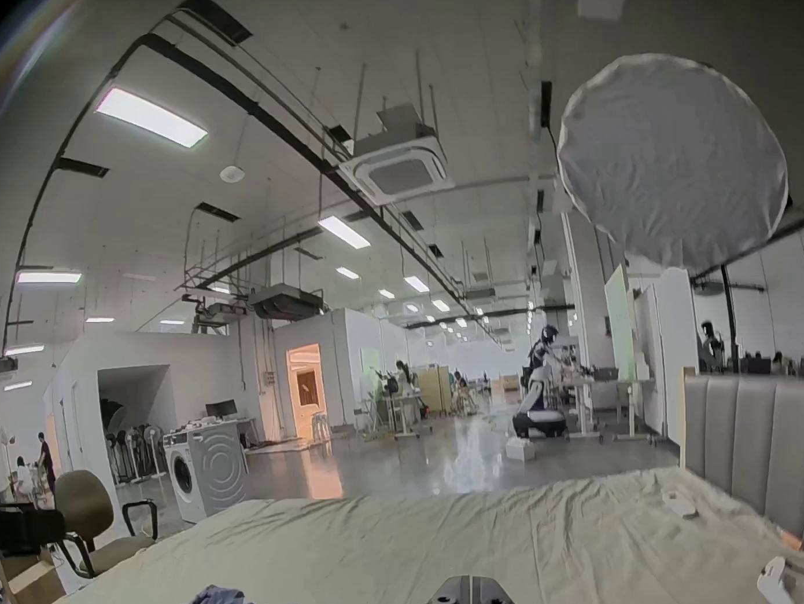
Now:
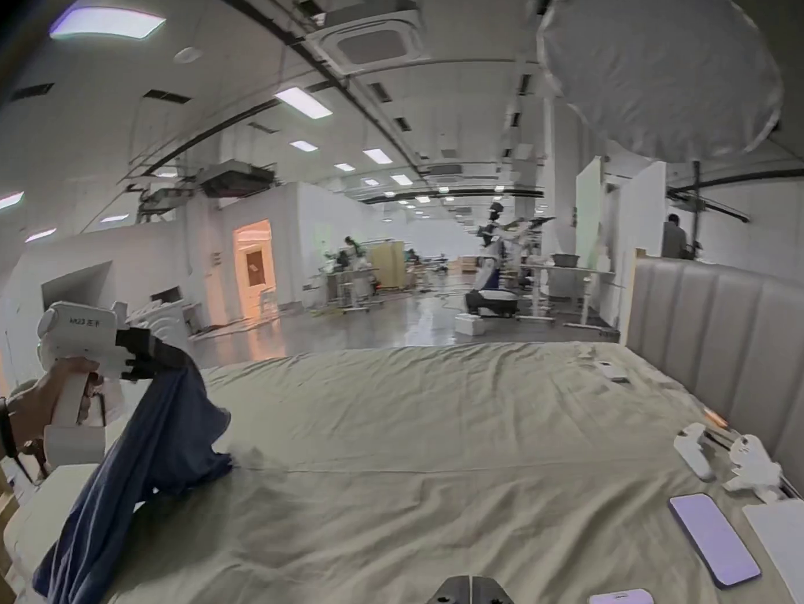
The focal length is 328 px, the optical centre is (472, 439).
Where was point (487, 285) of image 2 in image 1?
[534, 407]
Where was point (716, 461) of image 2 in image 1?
[798, 592]
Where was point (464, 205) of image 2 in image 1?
[500, 326]
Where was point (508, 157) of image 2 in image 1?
[535, 274]
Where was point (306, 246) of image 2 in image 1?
[356, 372]
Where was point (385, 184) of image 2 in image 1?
[425, 309]
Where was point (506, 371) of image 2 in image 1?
[575, 520]
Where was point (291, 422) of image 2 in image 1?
[358, 586]
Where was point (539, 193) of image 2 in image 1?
[569, 306]
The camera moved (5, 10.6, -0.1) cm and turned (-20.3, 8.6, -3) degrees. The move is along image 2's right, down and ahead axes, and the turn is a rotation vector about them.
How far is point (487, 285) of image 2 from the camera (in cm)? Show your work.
Same point in image 1: (534, 407)
Lens distortion: too large to triangulate
Depth by eye ≈ 406.7 cm
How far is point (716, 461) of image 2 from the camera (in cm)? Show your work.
Same point in image 1: (798, 592)
Lens distortion: too large to triangulate
Depth by eye ≈ 50.3 cm
